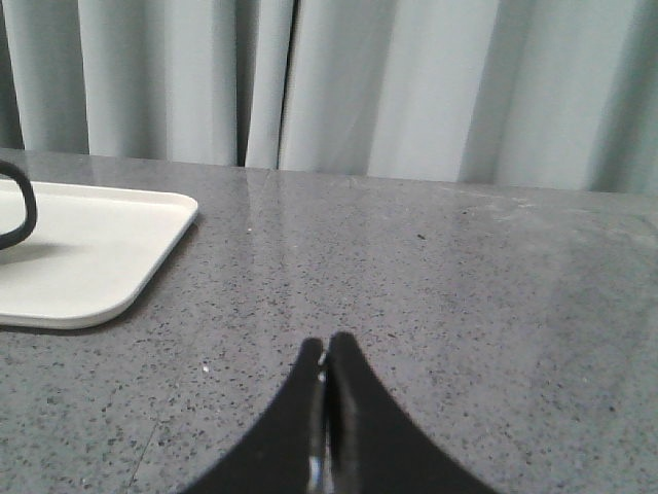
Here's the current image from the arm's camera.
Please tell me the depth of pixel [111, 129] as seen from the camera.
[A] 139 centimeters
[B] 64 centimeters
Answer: [B] 64 centimeters
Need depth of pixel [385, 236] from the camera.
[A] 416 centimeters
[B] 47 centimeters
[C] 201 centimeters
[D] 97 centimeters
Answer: [B] 47 centimeters
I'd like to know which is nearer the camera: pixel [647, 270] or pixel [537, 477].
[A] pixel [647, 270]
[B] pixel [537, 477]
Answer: [B] pixel [537, 477]
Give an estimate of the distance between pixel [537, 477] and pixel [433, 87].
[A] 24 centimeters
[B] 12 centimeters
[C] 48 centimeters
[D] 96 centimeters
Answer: [C] 48 centimeters
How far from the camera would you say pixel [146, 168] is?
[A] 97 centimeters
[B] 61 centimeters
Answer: [B] 61 centimeters
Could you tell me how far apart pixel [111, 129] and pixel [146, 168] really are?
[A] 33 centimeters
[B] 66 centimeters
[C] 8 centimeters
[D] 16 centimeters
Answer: [C] 8 centimeters
